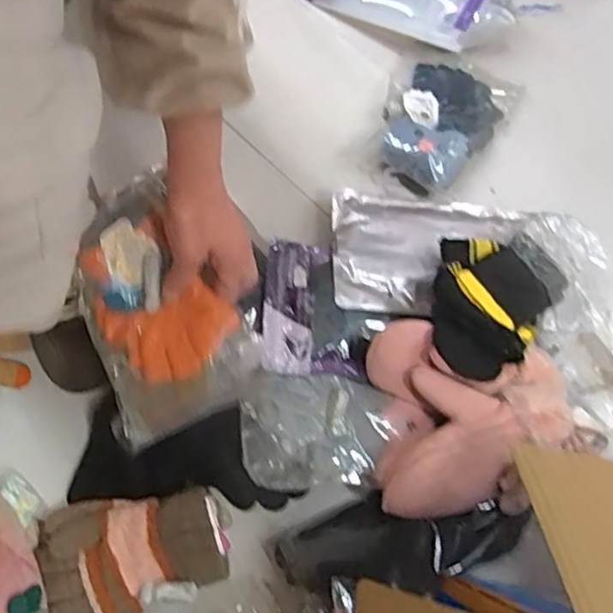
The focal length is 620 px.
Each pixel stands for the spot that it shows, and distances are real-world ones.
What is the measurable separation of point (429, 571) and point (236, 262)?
318 mm

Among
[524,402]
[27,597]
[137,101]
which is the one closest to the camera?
[137,101]

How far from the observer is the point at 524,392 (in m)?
0.583

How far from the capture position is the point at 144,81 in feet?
1.306

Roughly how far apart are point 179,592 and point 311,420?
0.185 m

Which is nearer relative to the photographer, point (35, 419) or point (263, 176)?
point (35, 419)

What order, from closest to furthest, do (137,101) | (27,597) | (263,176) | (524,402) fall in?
(137,101) < (27,597) < (524,402) < (263,176)

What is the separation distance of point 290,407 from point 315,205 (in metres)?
0.224

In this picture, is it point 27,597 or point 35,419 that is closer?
point 27,597

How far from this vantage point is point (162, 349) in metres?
0.496

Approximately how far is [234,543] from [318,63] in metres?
0.531

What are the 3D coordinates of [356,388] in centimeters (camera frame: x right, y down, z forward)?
(4.1, 7.2, 60.4)

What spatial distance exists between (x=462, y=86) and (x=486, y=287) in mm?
248

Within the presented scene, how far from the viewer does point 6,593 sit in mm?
494

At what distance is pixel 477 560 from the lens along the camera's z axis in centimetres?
59.8

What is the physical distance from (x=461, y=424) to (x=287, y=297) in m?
0.186

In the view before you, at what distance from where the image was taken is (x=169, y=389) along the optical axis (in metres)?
0.503

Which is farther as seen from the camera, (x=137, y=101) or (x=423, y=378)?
(x=423, y=378)

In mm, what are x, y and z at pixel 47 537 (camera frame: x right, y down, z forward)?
(-234, 205, 550)

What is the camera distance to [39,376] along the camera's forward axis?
1.956 feet

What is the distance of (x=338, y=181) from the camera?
0.688 meters

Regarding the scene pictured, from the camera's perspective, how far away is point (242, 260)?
1.680 ft

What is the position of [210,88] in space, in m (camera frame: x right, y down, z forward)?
(-0.066, -0.149, 0.403)
